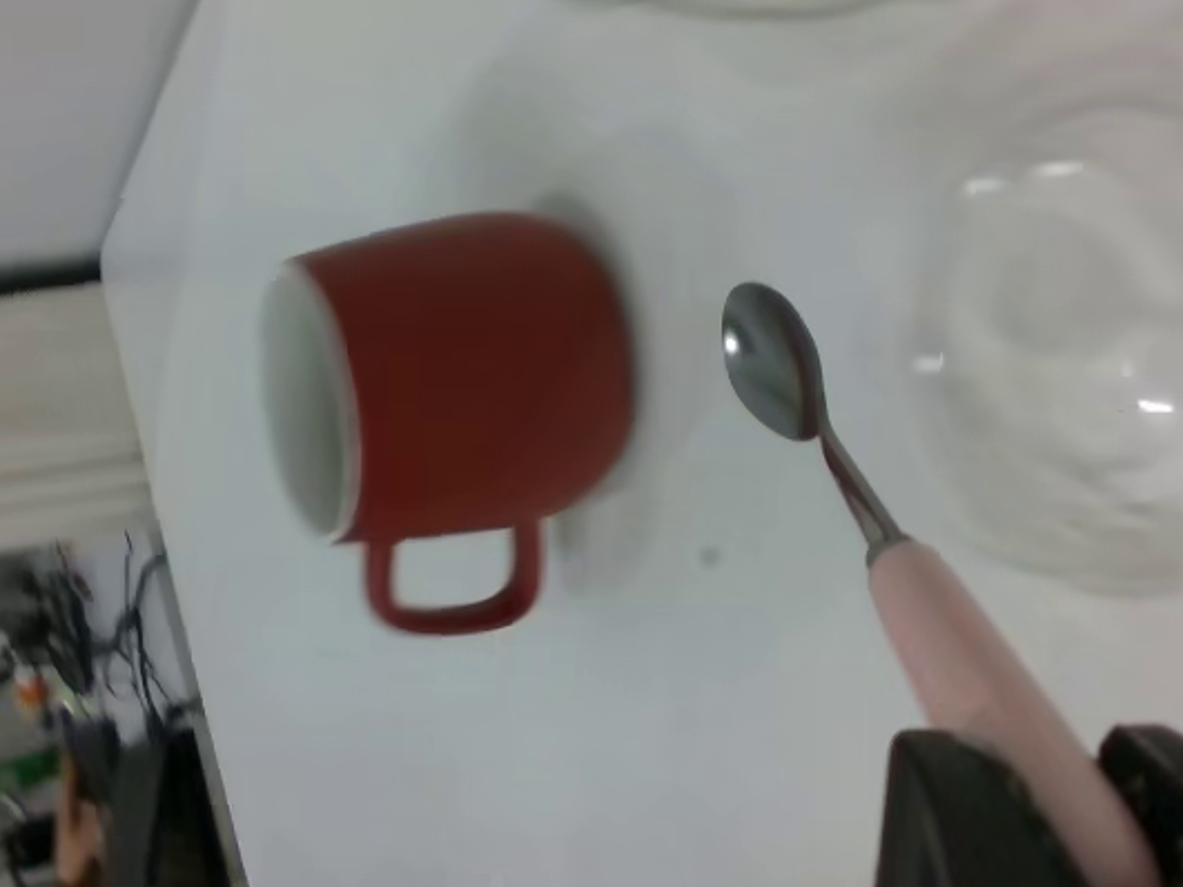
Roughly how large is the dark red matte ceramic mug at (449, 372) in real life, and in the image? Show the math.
True size: about 12.5 cm
Opposite edges: (428, 223), (486, 629)
Size in pixels = sqrt((486 - 428)^2 + (629 - 223)^2) = 410 px
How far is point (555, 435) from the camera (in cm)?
36.9
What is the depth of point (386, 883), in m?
0.67
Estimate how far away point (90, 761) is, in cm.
203.5
